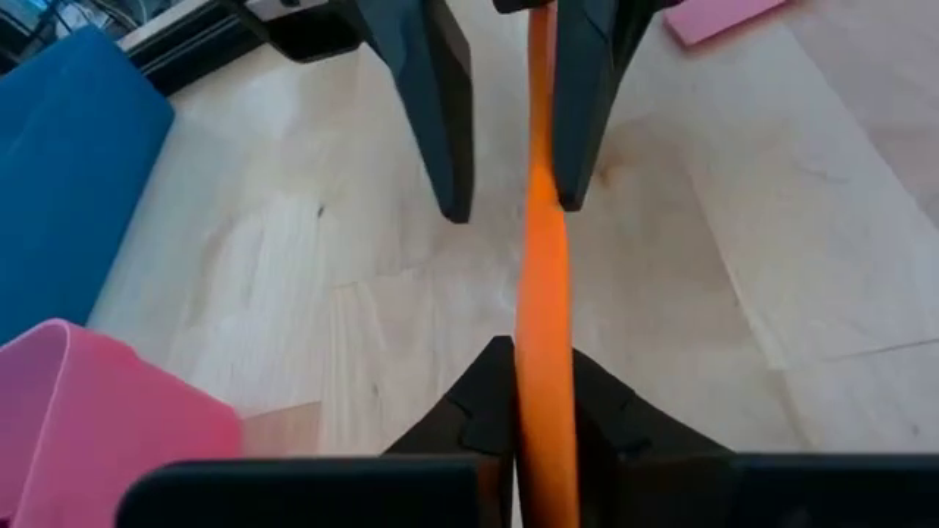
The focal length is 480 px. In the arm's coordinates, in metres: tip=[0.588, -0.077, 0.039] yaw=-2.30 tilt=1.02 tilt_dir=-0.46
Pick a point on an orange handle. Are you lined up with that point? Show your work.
Orange handle: pixel (540, 396)
Where the gripper would land if lowered straight down: (557, 400)
Offset right in the image ≈ 0.012 m, after correcting for the viewing angle (in raw pixels, the point is left of the landing spot)
Offset up in the image ≈ -0.021 m
Image right, in the arm's axes = (cos(yaw), sin(yaw)) = (cos(-2.30), sin(-2.30)) = (-0.666, -0.746)
Image up, in the arm's axes = (-sin(yaw), cos(yaw)) = (0.746, -0.666)
Move = offset right * image right + offset up * image up = 0.012 * (-0.666, -0.746) + (-0.021) * (0.746, -0.666) = (-0.024, 0.005) m
Goal = tip + move = (0.588, -0.077) + (-0.024, 0.005) = (0.564, -0.072) m
Length of the move = sqrt((-0.024)^2 + 0.005^2) = 0.025 m
Lined up (within 0.02 m)? 0.025 >= 0.02, so no
